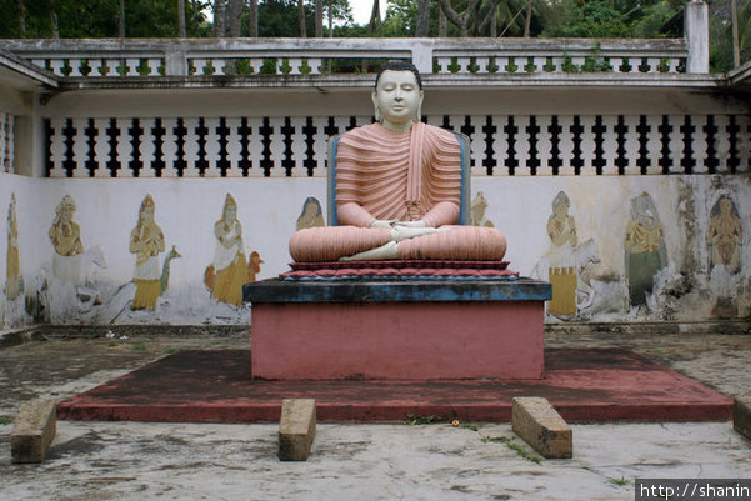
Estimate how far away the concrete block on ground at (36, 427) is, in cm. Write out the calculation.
Edges: (34, 399), (34, 463)
Real span ≈ 33.7 cm
Span in the image = 463 - 399 = 64 px
Focal length ≈ 850 px
Depth = focal length · real span / span in the image = 850 · 33.7 / 64 = 447.6 cm
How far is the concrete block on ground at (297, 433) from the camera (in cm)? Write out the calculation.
Edges: (298, 398), (296, 461)
Real span ≈ 33.3 cm
Span in the image = √((298 - 296)² + (461 - 398)²) = 63 px
Depth = focal length · real span / span in the image = 850 · 33.3 / 63 = 449.3 cm
